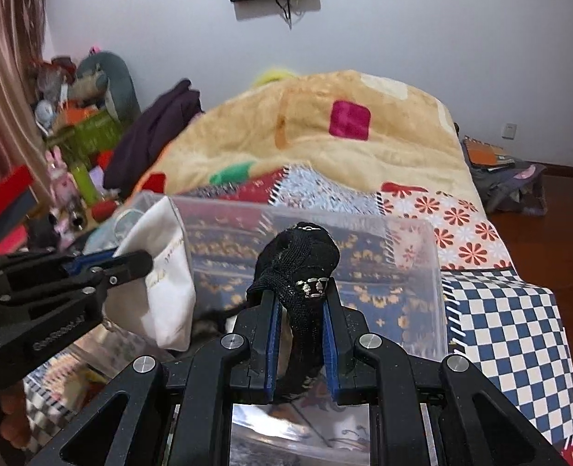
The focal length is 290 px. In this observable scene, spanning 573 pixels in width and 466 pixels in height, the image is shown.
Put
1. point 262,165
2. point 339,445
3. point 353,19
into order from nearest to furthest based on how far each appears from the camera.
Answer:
point 339,445
point 262,165
point 353,19

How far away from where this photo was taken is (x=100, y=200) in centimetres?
89.2

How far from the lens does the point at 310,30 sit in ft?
3.57

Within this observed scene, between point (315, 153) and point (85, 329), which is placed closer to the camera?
point (85, 329)

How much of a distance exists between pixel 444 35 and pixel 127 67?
1.76 m

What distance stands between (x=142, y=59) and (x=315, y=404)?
1.81 metres

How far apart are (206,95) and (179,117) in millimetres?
784

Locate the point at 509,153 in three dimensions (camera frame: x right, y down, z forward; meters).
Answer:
(1.289, -0.443, 1.229)

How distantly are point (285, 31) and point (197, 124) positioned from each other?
81.4cm

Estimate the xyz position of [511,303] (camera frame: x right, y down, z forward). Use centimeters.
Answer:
(20.5, 6.9, 19.6)

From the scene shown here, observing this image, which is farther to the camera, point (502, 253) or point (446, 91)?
point (446, 91)

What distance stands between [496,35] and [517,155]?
2.343 feet

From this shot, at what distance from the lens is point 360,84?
56.9cm

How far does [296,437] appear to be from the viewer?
14.8 centimetres

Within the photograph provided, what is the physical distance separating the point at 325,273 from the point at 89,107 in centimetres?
190.2

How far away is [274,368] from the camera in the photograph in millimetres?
73

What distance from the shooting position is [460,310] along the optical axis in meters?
0.20

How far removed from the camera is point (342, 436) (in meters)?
0.15

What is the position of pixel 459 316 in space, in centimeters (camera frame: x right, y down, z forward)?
(14.4, 7.2, 20.1)

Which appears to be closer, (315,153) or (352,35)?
(315,153)

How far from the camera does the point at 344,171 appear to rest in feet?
1.53

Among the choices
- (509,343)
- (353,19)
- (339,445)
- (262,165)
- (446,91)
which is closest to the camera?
(339,445)

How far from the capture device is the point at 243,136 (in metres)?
0.61
